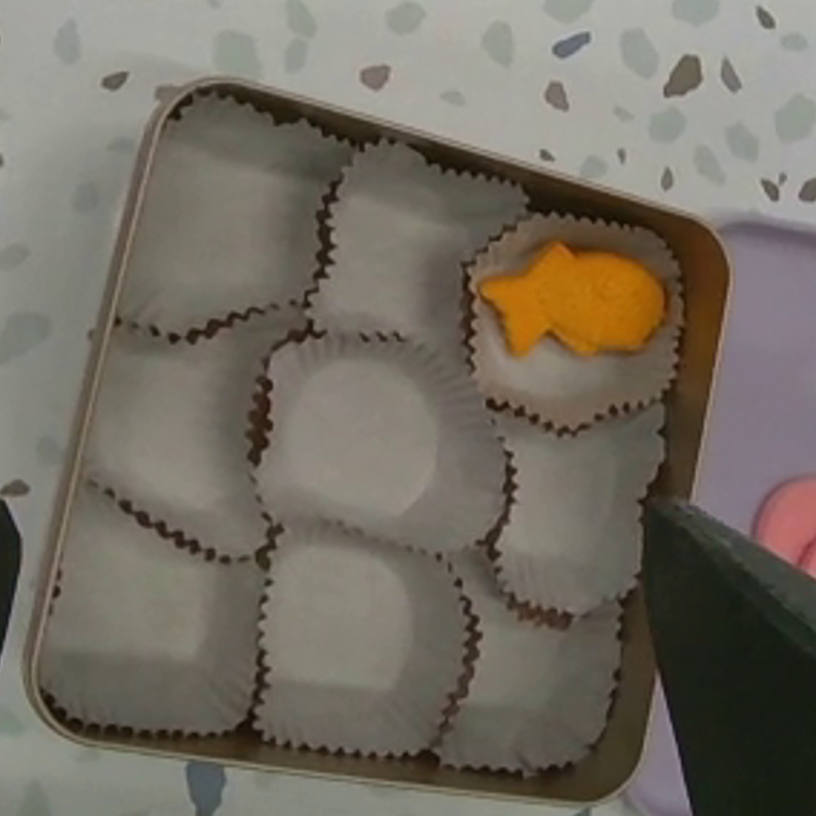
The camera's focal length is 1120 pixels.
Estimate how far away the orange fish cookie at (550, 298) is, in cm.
38.4
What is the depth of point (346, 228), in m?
0.363
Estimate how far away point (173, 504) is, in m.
0.346
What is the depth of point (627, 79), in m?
0.405
